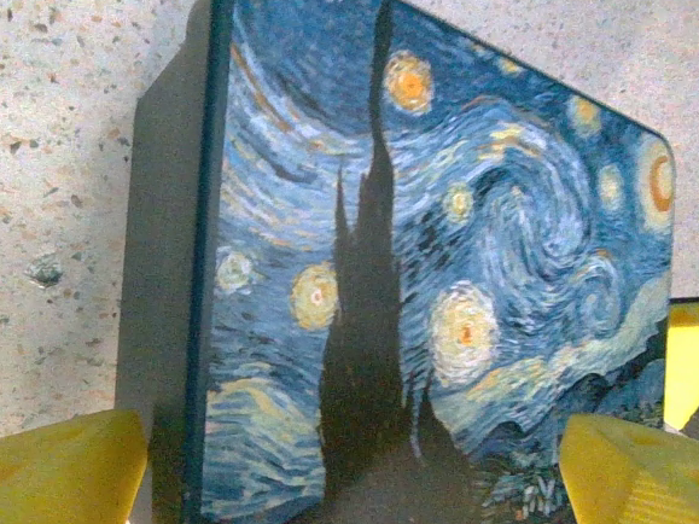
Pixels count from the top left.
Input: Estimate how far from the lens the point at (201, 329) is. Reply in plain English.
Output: The distance between the lens and the point at (201, 329) is 0.071 m.
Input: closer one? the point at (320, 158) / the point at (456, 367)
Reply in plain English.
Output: In the comparison between the point at (320, 158) and the point at (456, 367), the closer to the camera is the point at (320, 158).
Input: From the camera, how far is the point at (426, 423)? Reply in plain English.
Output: The camera is separated from the point at (426, 423) by 0.099 m.
